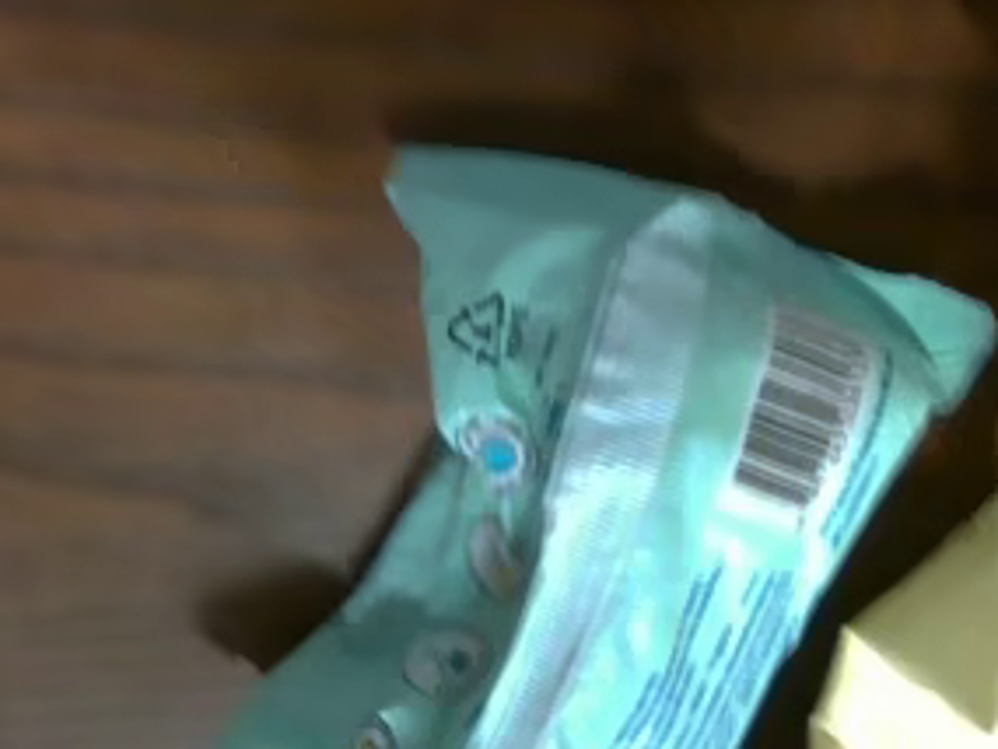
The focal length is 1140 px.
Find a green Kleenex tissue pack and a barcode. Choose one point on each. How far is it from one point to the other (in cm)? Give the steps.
Green Kleenex tissue pack: pixel (691, 379), depth ~ 13.8 cm
Barcode: pixel (817, 358), depth ~ 14.2 cm
Offset in the image plane ~ 1.6 cm
Depth offset = 14.2 - 13.8 = 0.4 cm
Straight-line distance = sqrt(offset in the image plane**2 + depth offset**2) = sqrt(1.6**2 + 0.4**2) = 1.6 cm
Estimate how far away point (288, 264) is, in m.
0.16
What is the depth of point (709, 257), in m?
0.14
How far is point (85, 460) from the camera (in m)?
0.16
